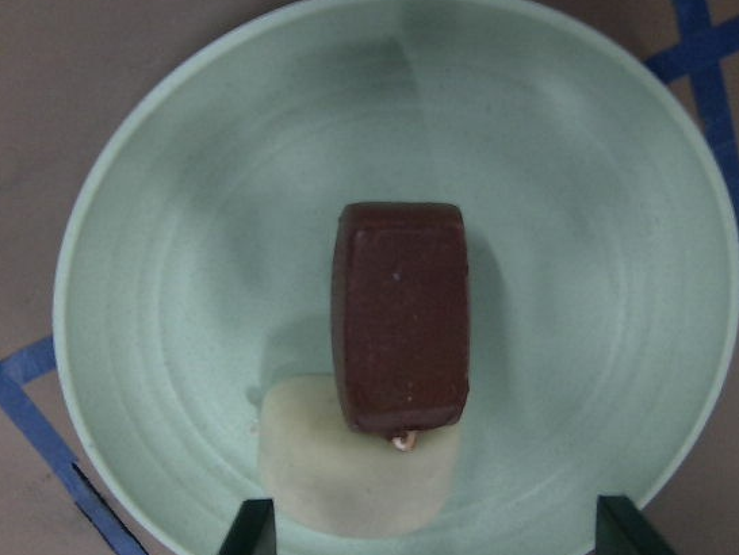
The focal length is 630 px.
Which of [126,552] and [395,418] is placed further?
[126,552]

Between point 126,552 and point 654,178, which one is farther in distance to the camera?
point 126,552

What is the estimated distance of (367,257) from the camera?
0.499ft

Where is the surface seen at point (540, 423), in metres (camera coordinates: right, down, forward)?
(0.061, 0.052, 0.220)

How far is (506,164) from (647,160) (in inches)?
1.56

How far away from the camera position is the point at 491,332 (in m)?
0.207

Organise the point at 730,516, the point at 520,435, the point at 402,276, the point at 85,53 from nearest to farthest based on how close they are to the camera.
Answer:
the point at 402,276, the point at 85,53, the point at 520,435, the point at 730,516

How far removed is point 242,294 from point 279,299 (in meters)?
0.011

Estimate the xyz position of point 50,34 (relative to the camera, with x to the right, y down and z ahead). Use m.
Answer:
(-0.085, -0.065, 0.170)

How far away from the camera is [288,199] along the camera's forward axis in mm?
187

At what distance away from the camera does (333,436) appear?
17.7 cm

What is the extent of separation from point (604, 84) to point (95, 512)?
217 millimetres

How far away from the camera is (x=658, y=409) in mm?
206

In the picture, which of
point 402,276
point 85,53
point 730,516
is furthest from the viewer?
point 730,516

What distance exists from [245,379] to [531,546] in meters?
0.118

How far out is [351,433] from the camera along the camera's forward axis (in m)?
0.175

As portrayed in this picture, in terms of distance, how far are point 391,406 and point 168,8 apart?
0.397ft

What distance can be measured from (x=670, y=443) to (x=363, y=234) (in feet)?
0.429

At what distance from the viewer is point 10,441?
210 mm

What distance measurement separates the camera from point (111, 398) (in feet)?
0.618

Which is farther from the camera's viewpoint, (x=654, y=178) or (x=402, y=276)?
(x=654, y=178)

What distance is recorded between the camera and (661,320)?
0.201m

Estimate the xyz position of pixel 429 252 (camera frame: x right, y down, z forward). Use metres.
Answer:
(0.015, -0.006, 0.152)
